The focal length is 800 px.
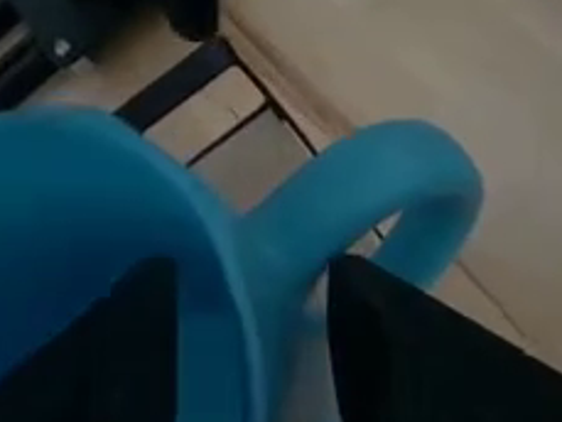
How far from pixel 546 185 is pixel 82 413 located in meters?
0.298

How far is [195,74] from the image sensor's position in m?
0.195

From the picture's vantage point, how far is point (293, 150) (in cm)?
21.2

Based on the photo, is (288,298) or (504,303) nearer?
(288,298)

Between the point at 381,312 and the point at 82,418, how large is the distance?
0.122 feet

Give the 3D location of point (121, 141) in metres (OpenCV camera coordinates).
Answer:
(-0.026, -0.011, 0.127)

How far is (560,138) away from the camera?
13.30 inches

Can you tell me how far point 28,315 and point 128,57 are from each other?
0.295 m

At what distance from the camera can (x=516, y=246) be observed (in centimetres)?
33.0

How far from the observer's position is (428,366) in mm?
76

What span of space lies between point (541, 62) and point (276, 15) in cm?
13.3

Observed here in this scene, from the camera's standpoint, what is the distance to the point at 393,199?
0.385 ft

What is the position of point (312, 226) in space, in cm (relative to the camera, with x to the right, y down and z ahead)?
(0.4, 0.2, 11.7)

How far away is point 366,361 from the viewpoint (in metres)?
0.092

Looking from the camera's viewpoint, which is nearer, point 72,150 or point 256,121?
point 72,150

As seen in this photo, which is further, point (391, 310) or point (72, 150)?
point (72, 150)

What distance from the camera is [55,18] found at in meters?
0.427
